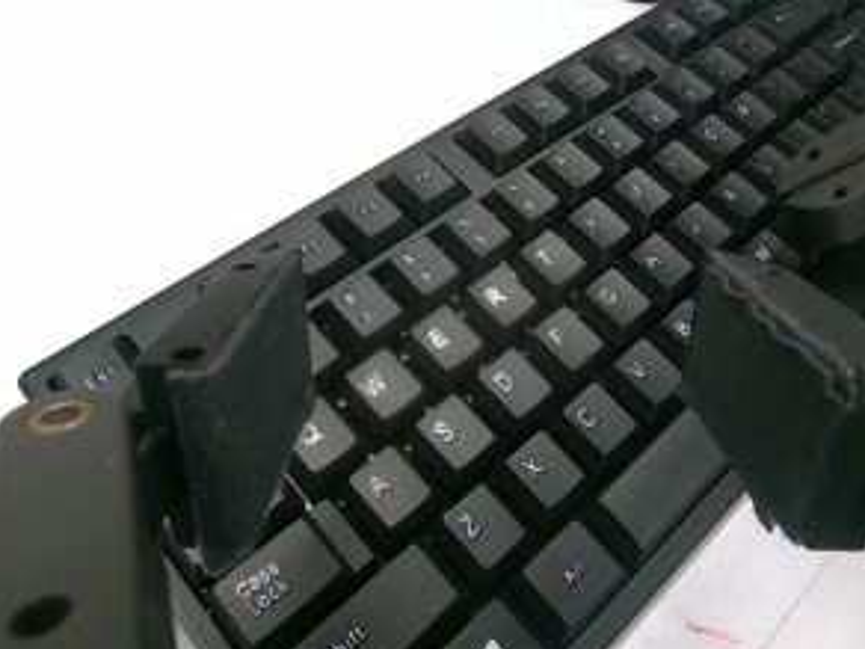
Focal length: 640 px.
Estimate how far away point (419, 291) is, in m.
0.16
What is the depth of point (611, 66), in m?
0.21
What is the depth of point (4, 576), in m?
0.05
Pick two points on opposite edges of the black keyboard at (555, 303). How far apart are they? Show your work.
Actual span ~ 13.3 cm
Endpoints: (451, 125), (697, 544)
Span in the image = sqrt((697 - 451)**2 + (544 - 125)**2) = 486 px
